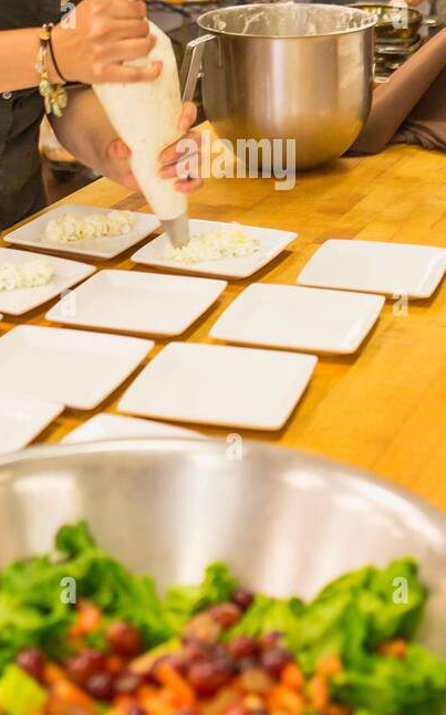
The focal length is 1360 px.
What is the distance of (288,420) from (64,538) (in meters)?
0.41

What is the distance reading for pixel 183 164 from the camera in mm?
1648

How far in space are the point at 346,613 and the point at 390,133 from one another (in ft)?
4.90

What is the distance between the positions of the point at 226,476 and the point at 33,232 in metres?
0.90

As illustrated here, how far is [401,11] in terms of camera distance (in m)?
2.48

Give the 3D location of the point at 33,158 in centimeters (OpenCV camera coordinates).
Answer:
(-29, -31, 207)

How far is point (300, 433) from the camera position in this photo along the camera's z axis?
1.35 metres

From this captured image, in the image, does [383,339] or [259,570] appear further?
[383,339]

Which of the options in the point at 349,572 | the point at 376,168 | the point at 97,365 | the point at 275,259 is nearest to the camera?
the point at 349,572

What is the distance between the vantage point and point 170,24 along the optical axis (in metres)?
5.00

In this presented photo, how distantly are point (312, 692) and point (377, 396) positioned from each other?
591 mm

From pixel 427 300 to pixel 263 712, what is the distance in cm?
91

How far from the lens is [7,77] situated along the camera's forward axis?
1.58m

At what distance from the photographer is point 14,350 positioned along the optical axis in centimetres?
151

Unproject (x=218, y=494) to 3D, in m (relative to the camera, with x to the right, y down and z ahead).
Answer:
(0.00, 0.10, 1.05)

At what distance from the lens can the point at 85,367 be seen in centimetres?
146

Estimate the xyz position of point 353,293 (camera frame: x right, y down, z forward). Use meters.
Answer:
(0.16, -0.08, 1.67)

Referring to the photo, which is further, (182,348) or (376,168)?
(376,168)

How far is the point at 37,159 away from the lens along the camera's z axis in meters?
2.08

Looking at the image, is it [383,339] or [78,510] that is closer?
[78,510]

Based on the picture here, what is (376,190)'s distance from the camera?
2.11 metres

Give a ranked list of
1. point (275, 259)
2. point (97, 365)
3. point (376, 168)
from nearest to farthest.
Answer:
point (97, 365) < point (275, 259) < point (376, 168)

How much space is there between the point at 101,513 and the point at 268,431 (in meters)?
0.32
